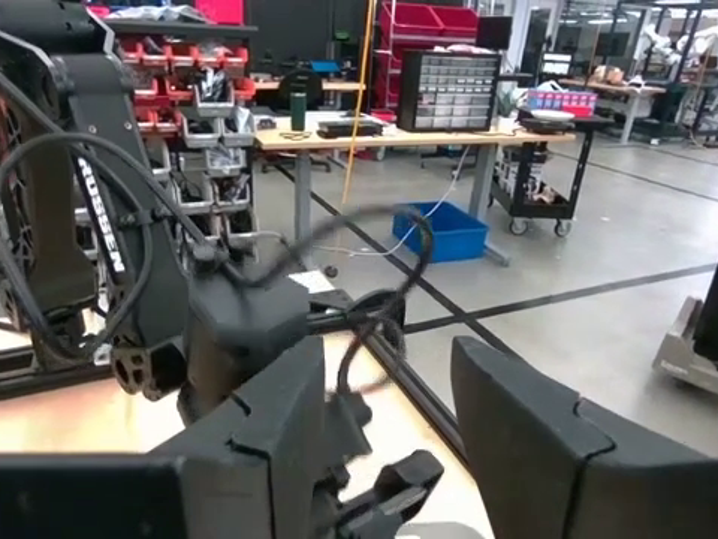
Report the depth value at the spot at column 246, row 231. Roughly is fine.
232 centimeters.
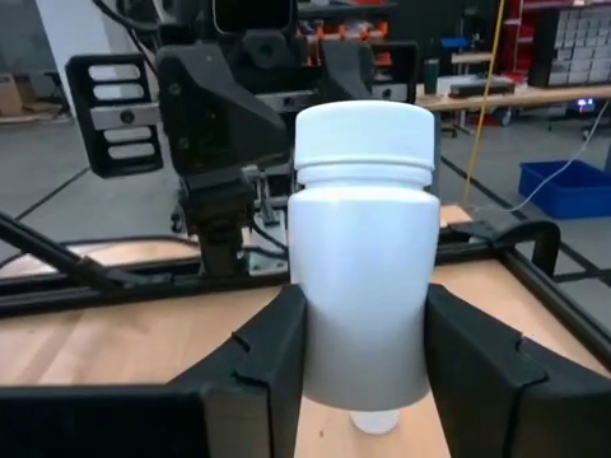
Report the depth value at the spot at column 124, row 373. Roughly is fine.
41 centimeters.
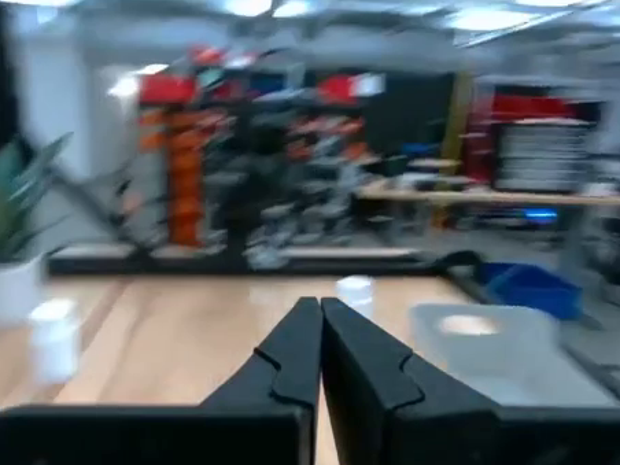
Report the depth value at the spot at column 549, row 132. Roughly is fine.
260 centimeters.
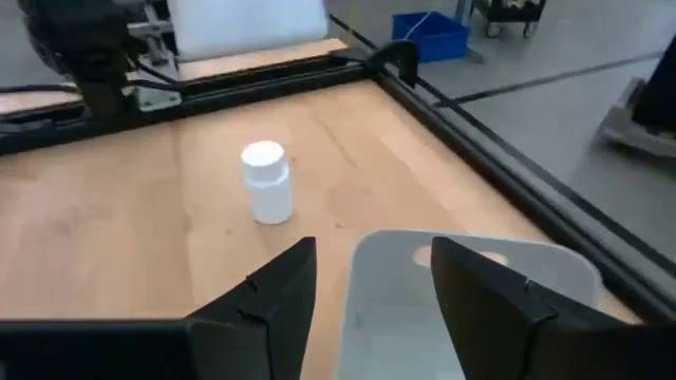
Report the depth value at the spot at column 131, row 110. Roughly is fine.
43 centimeters.
